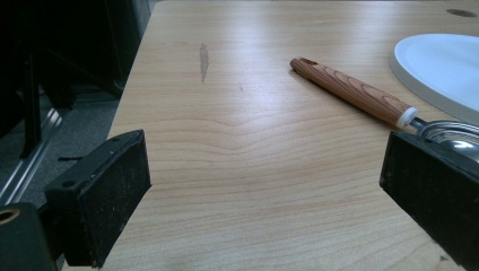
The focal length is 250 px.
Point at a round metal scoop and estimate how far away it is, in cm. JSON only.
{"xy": [453, 133], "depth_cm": 17.3}
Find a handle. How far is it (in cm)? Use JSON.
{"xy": [372, 99], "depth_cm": 19.3}
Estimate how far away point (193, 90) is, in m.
0.221
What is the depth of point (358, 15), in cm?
40.6
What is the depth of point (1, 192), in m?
1.006
